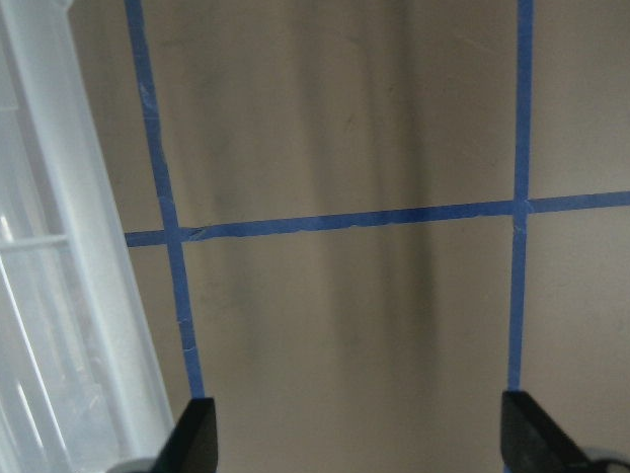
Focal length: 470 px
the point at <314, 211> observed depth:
31.6 centimetres
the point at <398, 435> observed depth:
36.8 centimetres
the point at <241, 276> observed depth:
32.6 centimetres
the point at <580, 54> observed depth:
29.5 centimetres
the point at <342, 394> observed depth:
35.5 centimetres
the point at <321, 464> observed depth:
37.2 centimetres
